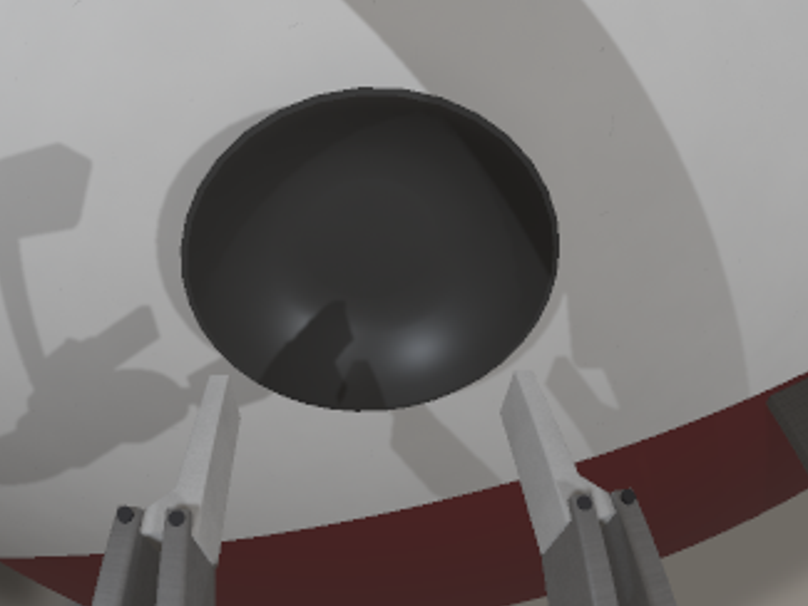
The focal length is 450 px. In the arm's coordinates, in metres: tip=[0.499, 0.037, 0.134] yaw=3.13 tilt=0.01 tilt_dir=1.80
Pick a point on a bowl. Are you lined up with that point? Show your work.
Bowl: pixel (369, 249)
Going straight down, the gripper lands at: (361, 248)
Gap right in the image ≈ 0.004 m
Gap up in the image ≈ 0.000 m
Image right, in the arm's axes = (cos(yaw), sin(yaw)) = (cos(3.13), sin(3.13)) = (-1.000, 0.012)
Image up, in the arm's axes = (-sin(yaw), cos(yaw)) = (-0.012, -1.000)
Move = gap right × image right + gap up × image up = 0.004 × (-1.000, 0.012) + 0.000 × (-0.012, -1.000) = (-0.004, 0.000) m
New position = tip + move = (0.499, 0.037) + (-0.004, 0.000) = (0.495, 0.037) m
Distance to move = √((-0.004)² + 0.000²) = 0.004 m
Lined up (within 0.02 m)? 0.004 < 0.02, so yes
